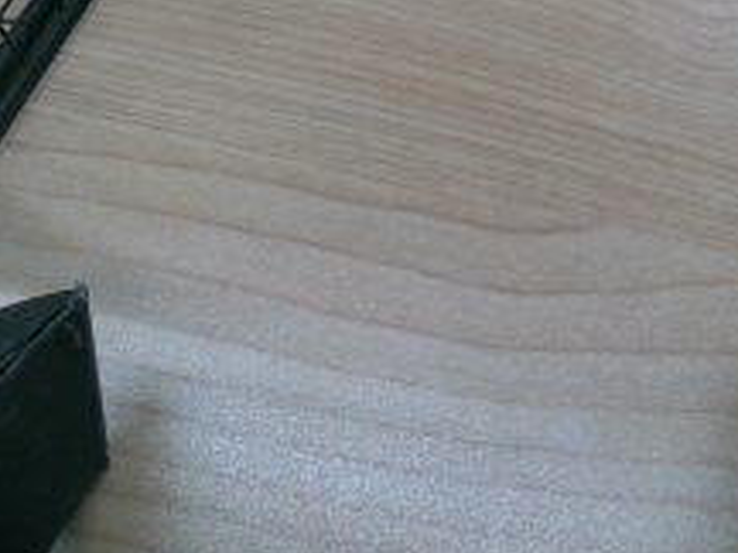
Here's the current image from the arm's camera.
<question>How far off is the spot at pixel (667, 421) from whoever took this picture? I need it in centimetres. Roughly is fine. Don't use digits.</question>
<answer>ten centimetres</answer>
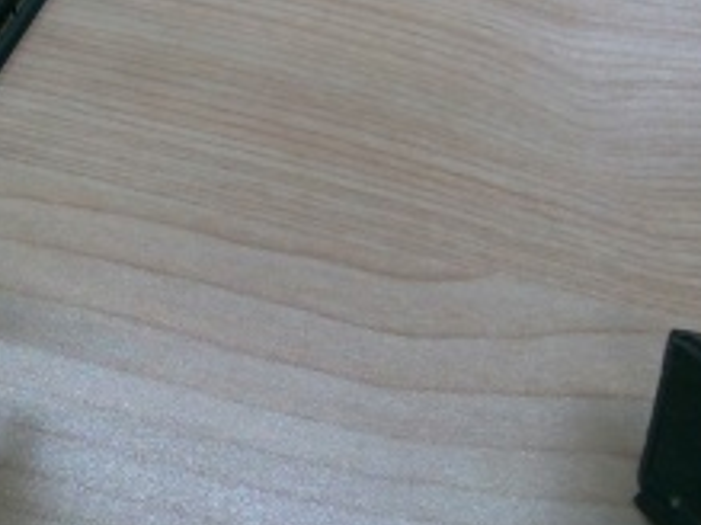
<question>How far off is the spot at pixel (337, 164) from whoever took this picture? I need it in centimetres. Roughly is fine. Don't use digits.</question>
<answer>twelve centimetres</answer>
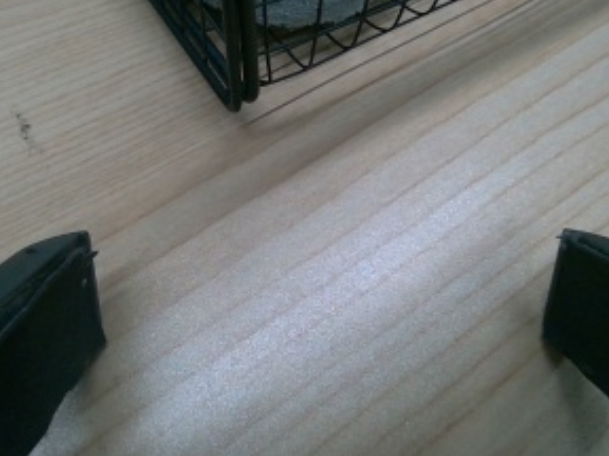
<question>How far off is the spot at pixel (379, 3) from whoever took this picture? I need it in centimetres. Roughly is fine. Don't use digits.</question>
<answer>fifteen centimetres</answer>
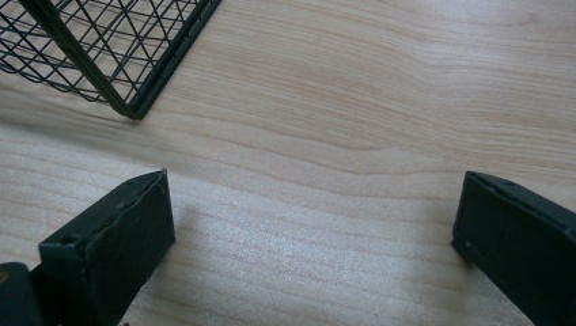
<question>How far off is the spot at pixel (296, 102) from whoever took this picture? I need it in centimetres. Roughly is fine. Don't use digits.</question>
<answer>twelve centimetres</answer>
